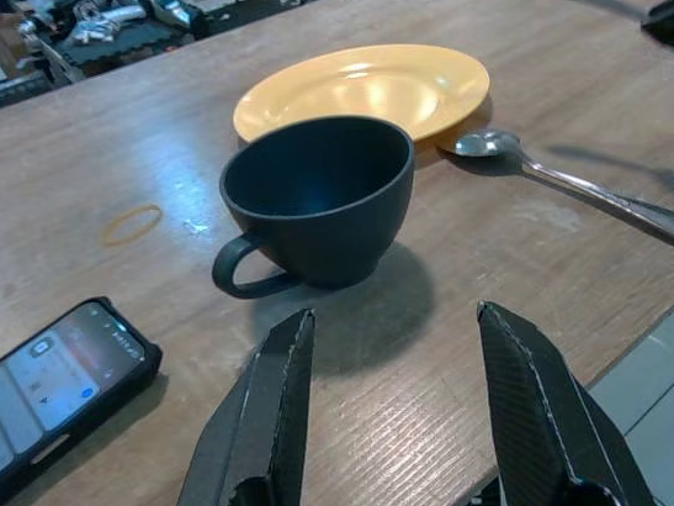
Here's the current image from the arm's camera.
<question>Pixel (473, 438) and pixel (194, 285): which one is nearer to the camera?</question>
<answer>Pixel (473, 438)</answer>
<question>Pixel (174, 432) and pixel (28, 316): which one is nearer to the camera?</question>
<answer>Pixel (174, 432)</answer>
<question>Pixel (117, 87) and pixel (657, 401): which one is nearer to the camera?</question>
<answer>Pixel (117, 87)</answer>
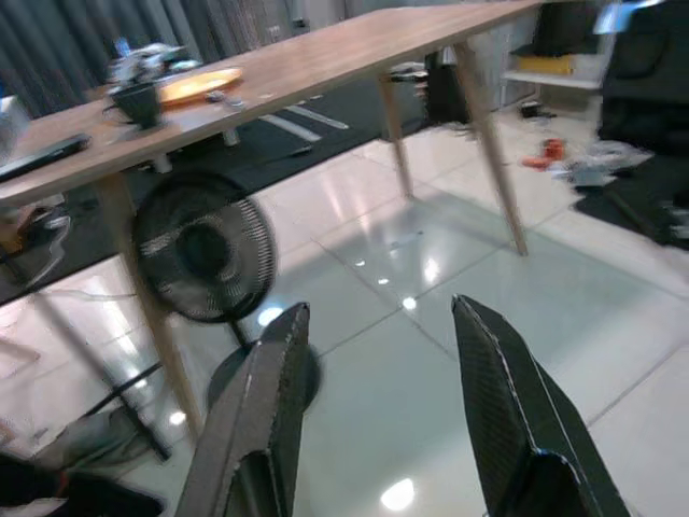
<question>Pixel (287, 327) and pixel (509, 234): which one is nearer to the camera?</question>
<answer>Pixel (287, 327)</answer>
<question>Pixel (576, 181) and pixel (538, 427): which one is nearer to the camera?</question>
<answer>Pixel (538, 427)</answer>
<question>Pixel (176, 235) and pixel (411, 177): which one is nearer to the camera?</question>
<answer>Pixel (176, 235)</answer>
